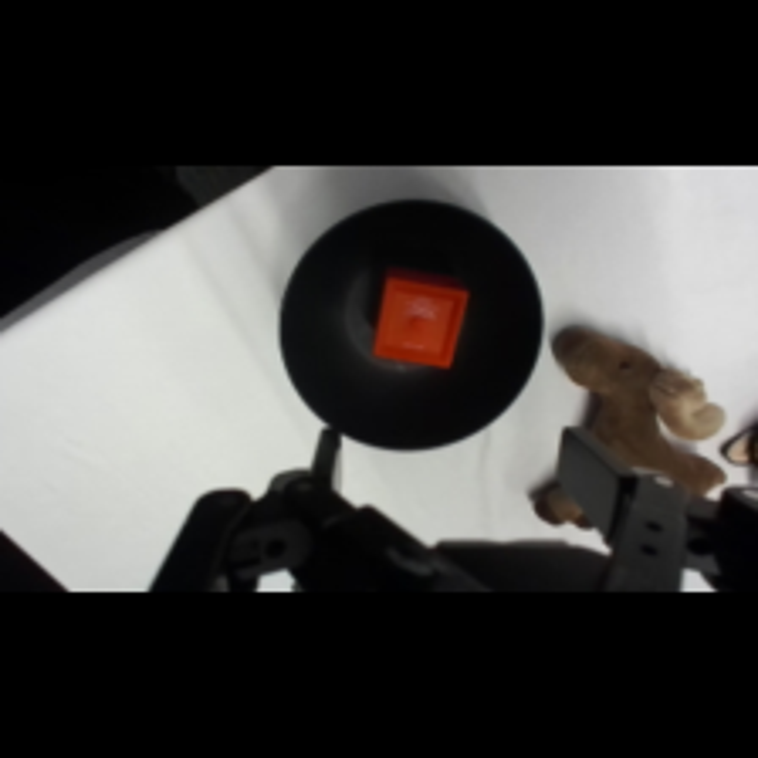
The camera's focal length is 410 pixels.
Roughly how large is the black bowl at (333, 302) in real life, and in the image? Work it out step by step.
Physical span ≈ 17.2 cm
Edge pixels: (282, 326), (539, 326)
Apparent span = 539 - 282 = 257 px
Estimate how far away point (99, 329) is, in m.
0.345
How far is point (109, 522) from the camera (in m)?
0.432
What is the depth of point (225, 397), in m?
0.366
